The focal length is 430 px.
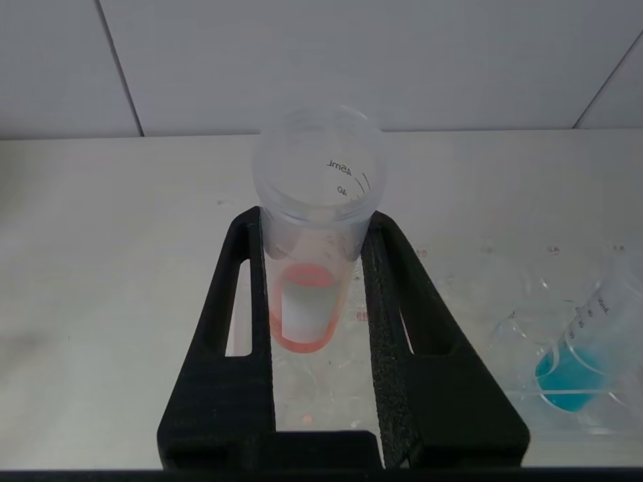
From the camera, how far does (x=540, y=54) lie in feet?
1.20

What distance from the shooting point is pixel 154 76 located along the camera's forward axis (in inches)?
13.36

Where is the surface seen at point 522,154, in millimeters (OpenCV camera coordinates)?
(179, -77, 406)

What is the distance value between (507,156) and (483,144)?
0.02 metres

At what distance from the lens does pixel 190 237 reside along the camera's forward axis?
0.33m

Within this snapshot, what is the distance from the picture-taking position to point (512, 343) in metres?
0.30

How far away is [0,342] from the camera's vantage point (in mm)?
267

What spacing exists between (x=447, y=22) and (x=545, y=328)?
231mm

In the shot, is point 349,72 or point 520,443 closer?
point 520,443

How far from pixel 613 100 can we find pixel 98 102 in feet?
1.50

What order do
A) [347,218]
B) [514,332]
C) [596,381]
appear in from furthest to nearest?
1. [514,332]
2. [596,381]
3. [347,218]

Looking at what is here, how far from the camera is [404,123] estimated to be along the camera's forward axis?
407 mm

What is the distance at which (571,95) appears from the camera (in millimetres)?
401

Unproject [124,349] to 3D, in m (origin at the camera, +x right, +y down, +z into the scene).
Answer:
(-0.130, 0.072, 0.273)

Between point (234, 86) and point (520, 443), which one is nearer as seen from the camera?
point (520, 443)

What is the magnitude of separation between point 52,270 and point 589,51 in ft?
1.49

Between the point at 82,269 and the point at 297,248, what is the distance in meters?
0.26

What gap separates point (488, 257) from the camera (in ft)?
1.11

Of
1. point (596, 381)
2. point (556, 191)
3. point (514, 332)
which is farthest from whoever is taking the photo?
point (556, 191)

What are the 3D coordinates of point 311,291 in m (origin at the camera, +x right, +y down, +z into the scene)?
(-0.003, 0.015, 0.128)

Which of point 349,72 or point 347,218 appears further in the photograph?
point 349,72

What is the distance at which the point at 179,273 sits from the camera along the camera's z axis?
309 mm

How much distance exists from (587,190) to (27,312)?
0.45 m
